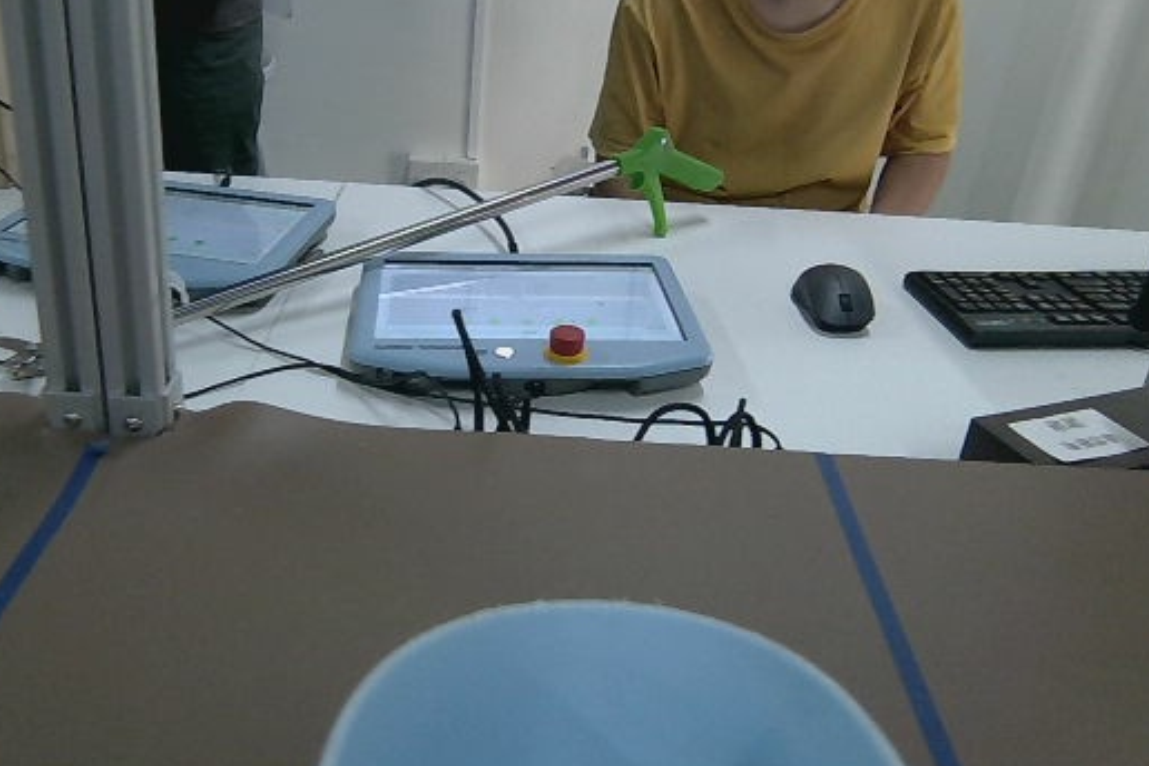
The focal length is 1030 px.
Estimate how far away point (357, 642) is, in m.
0.453
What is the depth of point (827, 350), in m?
0.941
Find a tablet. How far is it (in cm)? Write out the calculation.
Location: (557, 323)
Endpoints: (348, 325), (698, 325)
Span in the image = 698 - 348 = 350 px
Real span: about 31.0 cm
Depth = focal length * real span / span in the image = 1030 * 31.0 / 350 = 91.2 cm
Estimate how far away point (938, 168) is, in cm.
126.8
